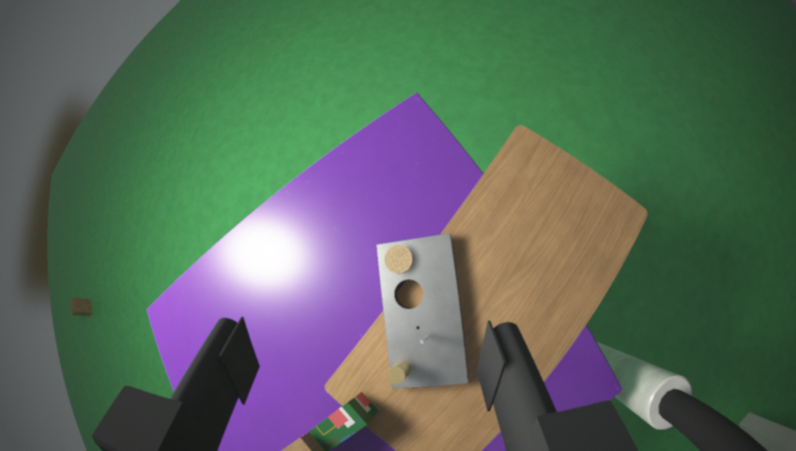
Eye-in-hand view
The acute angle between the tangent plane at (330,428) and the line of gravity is 90°.
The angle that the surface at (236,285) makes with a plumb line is 90°.
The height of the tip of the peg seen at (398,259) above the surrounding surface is 0.7 cm.
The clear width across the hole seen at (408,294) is 4.3 cm.
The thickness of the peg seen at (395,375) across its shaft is 2.5 cm.
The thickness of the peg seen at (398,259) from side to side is 4.1 cm.
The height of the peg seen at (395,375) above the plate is 4.0 cm.
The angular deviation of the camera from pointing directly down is 19°.
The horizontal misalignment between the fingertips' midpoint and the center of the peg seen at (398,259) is 10.5 cm.
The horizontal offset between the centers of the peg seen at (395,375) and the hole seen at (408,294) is 11.0 cm.
